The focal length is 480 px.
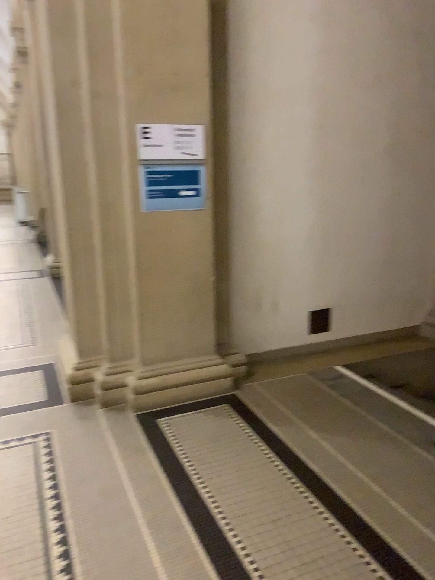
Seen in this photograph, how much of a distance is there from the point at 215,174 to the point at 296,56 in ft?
3.56

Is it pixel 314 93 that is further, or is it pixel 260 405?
pixel 314 93

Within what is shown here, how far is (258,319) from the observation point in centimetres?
384

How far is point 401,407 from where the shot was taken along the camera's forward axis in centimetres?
314

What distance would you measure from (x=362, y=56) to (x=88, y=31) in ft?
6.83

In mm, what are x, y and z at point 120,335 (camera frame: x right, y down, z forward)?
(-671, 321, 3285)

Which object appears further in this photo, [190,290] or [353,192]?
[353,192]

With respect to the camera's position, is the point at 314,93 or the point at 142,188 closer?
the point at 142,188

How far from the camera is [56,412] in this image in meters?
3.19

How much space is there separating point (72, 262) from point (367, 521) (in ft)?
7.66

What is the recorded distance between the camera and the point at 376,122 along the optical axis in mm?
3893

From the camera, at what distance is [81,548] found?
6.63ft

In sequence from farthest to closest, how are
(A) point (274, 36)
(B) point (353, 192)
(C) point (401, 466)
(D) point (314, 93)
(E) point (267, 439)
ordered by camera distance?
(B) point (353, 192) → (D) point (314, 93) → (A) point (274, 36) → (E) point (267, 439) → (C) point (401, 466)

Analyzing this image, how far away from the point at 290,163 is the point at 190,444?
217cm

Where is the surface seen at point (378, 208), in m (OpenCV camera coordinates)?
(1.35, -0.67, 4.07)

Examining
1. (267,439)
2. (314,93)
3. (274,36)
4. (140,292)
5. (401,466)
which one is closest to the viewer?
(401,466)

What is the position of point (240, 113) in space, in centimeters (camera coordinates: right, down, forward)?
(15, -124, 342)

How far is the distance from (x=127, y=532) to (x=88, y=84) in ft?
8.26

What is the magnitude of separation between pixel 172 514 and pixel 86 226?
1882mm

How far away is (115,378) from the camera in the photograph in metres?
3.28

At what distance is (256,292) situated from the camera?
3.77m

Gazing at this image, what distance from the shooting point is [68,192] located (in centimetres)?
316

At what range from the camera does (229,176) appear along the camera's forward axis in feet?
11.4
